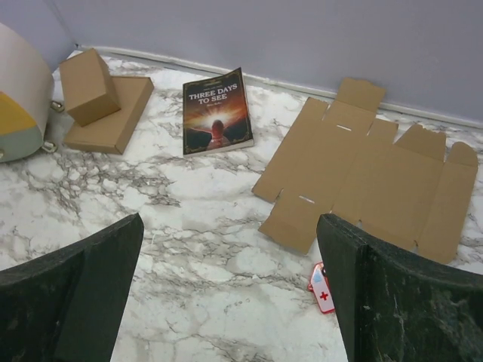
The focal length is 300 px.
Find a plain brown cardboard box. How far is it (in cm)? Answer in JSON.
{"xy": [91, 99], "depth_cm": 60.5}
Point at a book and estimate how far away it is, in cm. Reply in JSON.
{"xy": [216, 124], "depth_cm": 62.1}
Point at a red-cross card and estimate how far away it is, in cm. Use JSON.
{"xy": [319, 284], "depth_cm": 43.8}
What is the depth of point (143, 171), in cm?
60.4
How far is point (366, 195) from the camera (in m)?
0.512
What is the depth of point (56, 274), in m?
0.079
